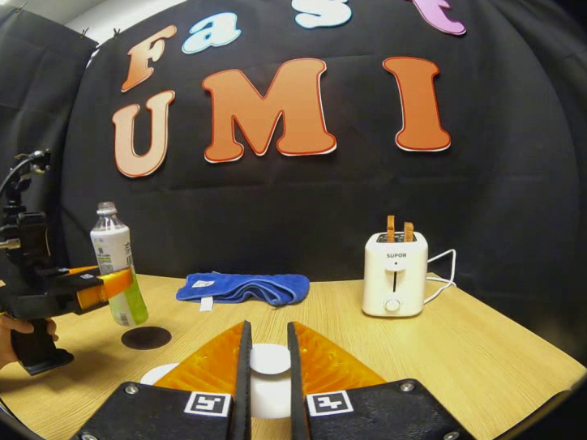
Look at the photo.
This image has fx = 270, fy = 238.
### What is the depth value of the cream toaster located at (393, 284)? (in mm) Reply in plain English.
The distance from the camera to the cream toaster located at (393, 284) is 423 millimetres.

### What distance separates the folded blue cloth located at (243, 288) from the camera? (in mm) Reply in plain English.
Relative to the camera, the folded blue cloth located at (243, 288) sits at a depth of 594 millimetres.

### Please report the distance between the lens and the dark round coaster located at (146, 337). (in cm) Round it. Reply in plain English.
The dark round coaster located at (146, 337) has a depth from the camera of 38 centimetres.

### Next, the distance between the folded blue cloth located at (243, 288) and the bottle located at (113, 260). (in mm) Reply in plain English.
distance from the folded blue cloth located at (243, 288) to the bottle located at (113, 260) is roughly 361 millimetres

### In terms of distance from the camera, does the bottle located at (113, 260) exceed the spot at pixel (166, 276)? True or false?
false

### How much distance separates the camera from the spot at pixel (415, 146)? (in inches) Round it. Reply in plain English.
In camera coordinates, the spot at pixel (415, 146) has a depth of 22 inches.

